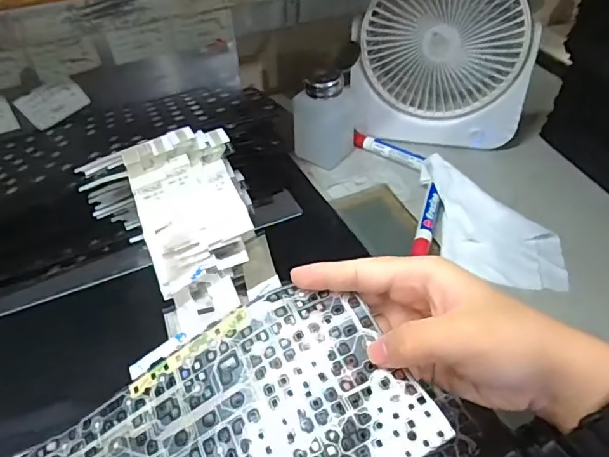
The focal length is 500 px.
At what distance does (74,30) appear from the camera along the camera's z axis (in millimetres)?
321

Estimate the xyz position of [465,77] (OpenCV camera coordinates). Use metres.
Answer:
(0.174, -0.163, 0.535)

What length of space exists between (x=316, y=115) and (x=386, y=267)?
29.1cm

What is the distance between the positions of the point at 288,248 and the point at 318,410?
0.250 meters

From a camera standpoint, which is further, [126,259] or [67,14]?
[126,259]

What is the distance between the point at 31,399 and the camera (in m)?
0.383

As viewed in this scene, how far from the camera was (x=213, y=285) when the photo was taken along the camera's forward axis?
32.3 cm

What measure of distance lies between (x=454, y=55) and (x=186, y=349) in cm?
40.8

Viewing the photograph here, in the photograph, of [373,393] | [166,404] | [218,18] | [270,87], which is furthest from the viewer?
[270,87]

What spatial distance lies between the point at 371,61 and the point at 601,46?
0.730ft

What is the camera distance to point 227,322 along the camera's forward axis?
299mm

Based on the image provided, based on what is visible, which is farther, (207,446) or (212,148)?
(212,148)

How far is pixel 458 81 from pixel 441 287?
0.341 m

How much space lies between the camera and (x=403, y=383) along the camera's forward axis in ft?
0.866

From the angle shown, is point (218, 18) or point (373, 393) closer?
point (373, 393)

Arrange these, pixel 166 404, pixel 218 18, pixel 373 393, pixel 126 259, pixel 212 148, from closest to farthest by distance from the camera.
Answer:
pixel 373 393
pixel 166 404
pixel 212 148
pixel 126 259
pixel 218 18

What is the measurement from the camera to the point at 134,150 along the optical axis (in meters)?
0.420

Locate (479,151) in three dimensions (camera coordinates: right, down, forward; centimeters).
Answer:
(20.0, -8.8, 56.7)

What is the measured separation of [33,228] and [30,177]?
0.044 metres

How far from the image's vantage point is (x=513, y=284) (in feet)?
1.443

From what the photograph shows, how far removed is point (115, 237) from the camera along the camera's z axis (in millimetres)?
478

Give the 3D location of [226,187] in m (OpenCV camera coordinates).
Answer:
(-0.064, -0.034, 0.408)

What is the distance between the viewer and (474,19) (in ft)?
1.616
